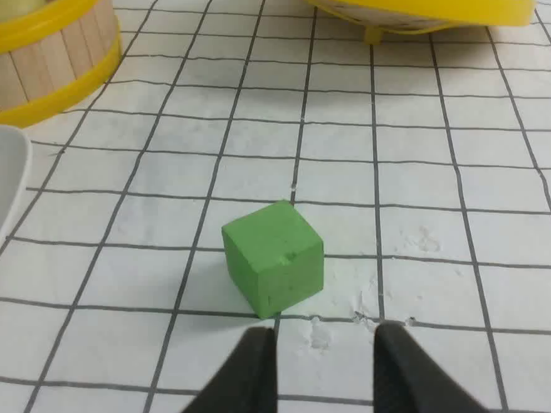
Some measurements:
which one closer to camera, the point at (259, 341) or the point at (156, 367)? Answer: The point at (259, 341).
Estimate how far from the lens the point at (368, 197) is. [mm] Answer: 321 mm.
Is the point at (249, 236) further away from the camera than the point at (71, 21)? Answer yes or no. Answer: No.
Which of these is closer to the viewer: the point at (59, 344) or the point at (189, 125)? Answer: The point at (59, 344).
